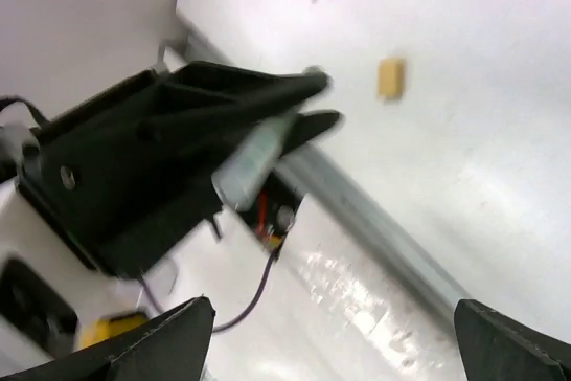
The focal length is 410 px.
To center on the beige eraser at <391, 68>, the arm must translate right.
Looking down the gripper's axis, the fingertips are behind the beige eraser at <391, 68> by 296 mm.
